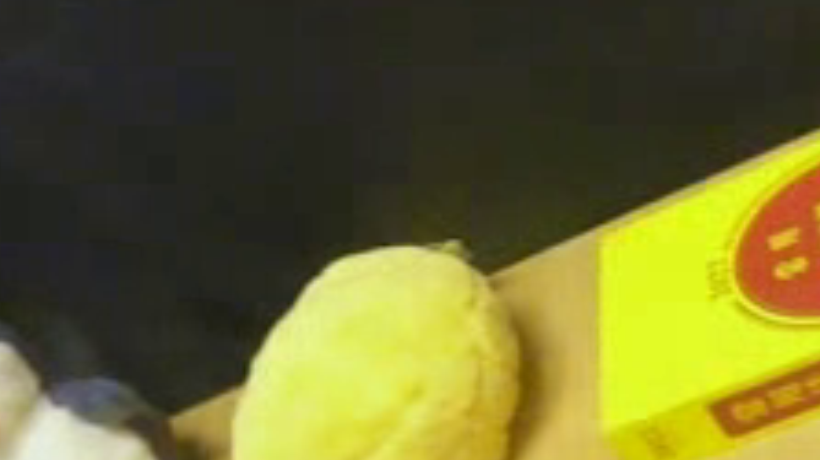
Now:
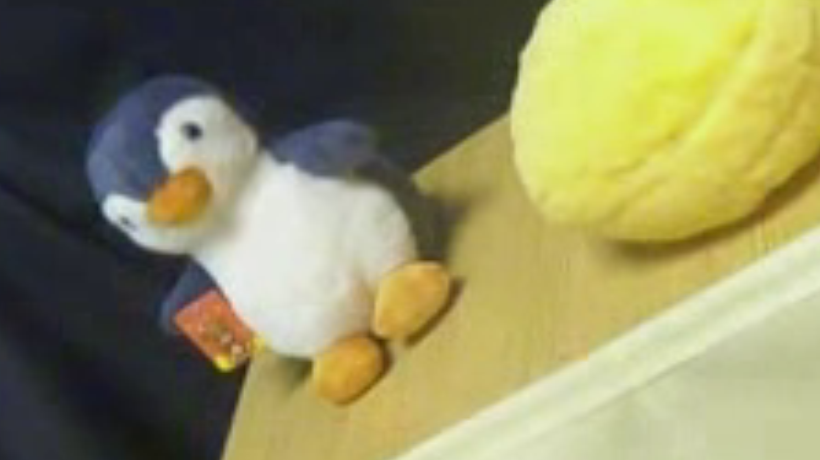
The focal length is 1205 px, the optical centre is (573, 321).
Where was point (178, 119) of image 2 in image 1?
out of view
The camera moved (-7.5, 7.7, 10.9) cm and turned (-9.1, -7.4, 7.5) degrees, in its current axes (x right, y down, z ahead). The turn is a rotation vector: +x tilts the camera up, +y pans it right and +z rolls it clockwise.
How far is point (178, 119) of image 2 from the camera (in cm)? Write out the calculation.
In image 1: out of view, so can't triangulate
Depth by eye ≈ 61.1 cm
